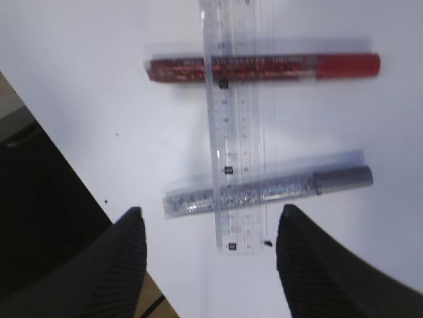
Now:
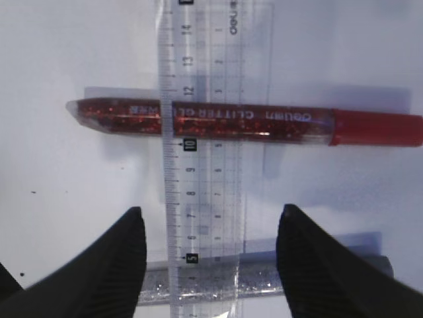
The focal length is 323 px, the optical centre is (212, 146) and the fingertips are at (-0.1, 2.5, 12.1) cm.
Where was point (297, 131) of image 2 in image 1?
[294, 68]
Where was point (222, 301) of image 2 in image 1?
[251, 205]
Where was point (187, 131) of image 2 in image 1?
[221, 75]
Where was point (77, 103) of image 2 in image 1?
[150, 62]
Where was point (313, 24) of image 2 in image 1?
out of view
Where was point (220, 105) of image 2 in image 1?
[242, 56]
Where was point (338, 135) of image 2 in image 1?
[321, 72]
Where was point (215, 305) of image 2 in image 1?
[246, 210]
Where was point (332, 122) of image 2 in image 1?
[316, 62]
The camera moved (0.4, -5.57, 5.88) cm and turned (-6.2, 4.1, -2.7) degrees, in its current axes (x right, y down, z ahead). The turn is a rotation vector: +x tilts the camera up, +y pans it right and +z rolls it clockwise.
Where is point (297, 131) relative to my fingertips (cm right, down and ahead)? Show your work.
Match in image 1: (294, 68)
Lens distortion: small
Without the rotation = (294, 68) rotated by (6.2, -4.1, 2.7) degrees = (276, 35)
Parallax in y = 35 - 131 = -96 px
Pixels from centre = 35 - 146 = -111 px
Depth = (focal length * move down - pixels from centre * move ahead) / parallax = (323 * (-5.57) - (-111) * 5.88) / (-96) = (-1799.11 - (-652.68)) / (-96) = -1146.43 / (-96) = 11.9 cm
Right of the camera = (x - centre x) * depth / focal length = (297 - 212) * 11.9 / 323 = 3.1 cm
Down from the camera = (y - centre y) * depth / focal length = (131 - 146) * 11.9 / 323 = -0.6 cm
Offset = (right, down, depth) - fingertips = (3.1, -0.6, 11.9) - (-0.1, 2.5, 12.1) = (3.2, -3.1, -0.2) cm
Is that point where the fingertips would close? no
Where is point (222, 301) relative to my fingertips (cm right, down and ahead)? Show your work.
Match in image 1: (251, 205)
Lens distortion: small
Without the rotation = (251, 205) rotated by (6.2, -4.1, 2.7) degrees = (225, 170)
Parallax in y = 170 - 301 = -131 px
Pixels from centre = 170 - 146 = 24 px
Depth = (focal length * move down - pixels from centre * move ahead) / parallax = (323 * (-5.57) - 24 * 5.88) / (-131) = (-1799.11 - 141.12) / (-131) = -1940.23 / (-131) = 14.8 cm
Right of the camera = (x - centre x) * depth / focal length = (222 - 212) * 14.8 / 323 = 0.5 cm
Down from the camera = (y - centre y) * depth / focal length = (301 - 146) * 14.8 / 323 = 7.1 cm
Offset = (right, down, depth) - fingertips = (0.5, 7.1, 14.8) - (-0.1, 2.5, 12.1) = (0.6, 4.6, 2.7) cm
Is that point where the fingertips would close? no
